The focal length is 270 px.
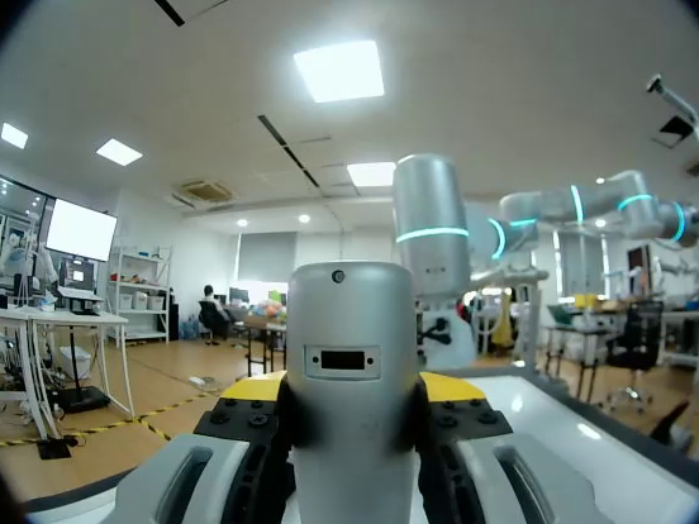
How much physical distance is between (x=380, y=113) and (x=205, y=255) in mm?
4599

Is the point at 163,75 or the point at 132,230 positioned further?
the point at 132,230

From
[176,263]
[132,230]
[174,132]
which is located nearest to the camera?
[174,132]

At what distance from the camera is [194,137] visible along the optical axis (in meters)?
2.400

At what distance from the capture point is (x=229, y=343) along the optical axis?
4.672 m

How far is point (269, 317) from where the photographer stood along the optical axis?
2.226m

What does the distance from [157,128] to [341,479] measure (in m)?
3.286

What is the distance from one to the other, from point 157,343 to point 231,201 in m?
2.822

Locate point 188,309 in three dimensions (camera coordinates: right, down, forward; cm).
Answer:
(-322.1, 94.7, 460.5)

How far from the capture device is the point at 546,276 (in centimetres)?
176.2

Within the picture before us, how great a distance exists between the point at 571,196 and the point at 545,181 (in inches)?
134.60

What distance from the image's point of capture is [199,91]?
174.0cm

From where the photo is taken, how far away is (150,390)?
1756 mm

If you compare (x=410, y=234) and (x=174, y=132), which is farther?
(x=174, y=132)

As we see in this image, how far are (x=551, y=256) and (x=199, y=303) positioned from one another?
22.491ft

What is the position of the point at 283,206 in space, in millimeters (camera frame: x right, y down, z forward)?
(-1137, -936, 4423)

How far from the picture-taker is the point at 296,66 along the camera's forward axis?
163.3 cm

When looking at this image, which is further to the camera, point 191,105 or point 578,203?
point 191,105

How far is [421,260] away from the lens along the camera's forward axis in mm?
318

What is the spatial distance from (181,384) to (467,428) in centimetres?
298.8

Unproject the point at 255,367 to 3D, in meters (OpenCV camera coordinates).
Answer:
(-1.136, 1.265, 2.906)

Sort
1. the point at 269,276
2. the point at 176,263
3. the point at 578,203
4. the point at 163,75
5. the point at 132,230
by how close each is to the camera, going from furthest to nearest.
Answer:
the point at 269,276, the point at 176,263, the point at 132,230, the point at 163,75, the point at 578,203

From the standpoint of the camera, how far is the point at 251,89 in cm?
183.1
